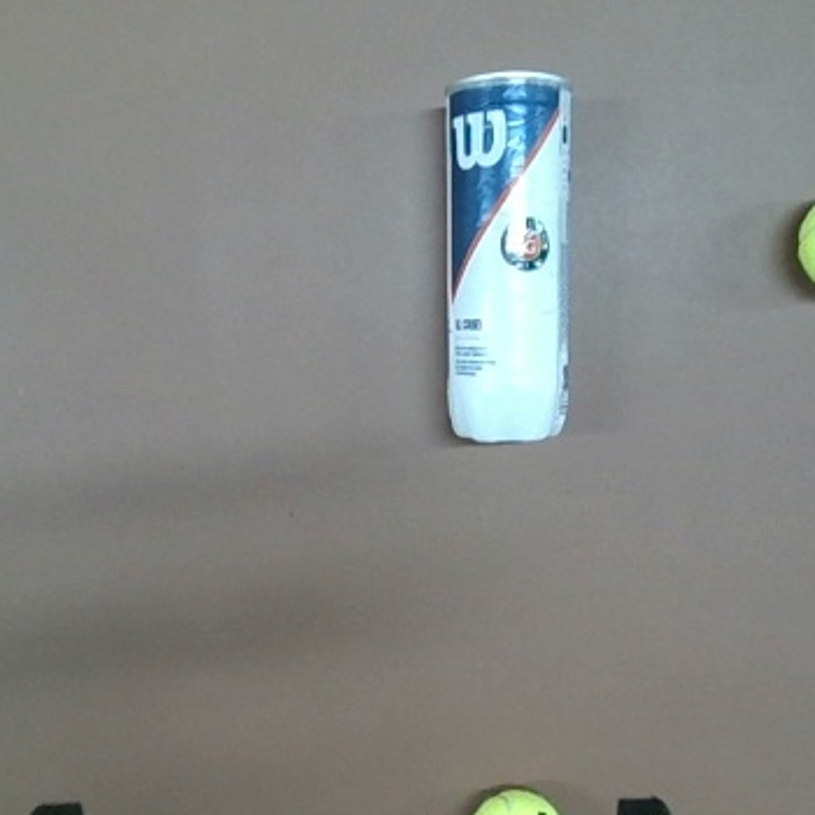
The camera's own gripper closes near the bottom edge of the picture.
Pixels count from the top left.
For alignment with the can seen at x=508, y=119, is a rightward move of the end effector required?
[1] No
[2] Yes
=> 2
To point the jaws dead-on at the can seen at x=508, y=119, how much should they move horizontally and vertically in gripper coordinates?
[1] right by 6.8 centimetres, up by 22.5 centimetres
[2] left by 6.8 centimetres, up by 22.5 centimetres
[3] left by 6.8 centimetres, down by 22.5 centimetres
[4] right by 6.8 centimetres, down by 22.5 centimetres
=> 1
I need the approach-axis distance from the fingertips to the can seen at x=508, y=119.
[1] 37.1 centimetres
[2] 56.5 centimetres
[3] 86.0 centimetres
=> 1
